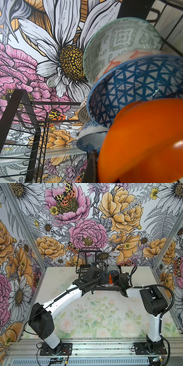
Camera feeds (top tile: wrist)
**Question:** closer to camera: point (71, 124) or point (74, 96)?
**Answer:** point (74, 96)

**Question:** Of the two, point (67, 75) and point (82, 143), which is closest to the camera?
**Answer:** point (82, 143)

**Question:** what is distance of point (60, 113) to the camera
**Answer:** 447 millimeters

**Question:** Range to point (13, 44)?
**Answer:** 250 millimeters

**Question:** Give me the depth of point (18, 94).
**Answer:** 224 millimeters

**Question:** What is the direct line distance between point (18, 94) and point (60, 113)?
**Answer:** 238 millimeters

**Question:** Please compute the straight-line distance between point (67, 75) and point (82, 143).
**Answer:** 188 millimeters

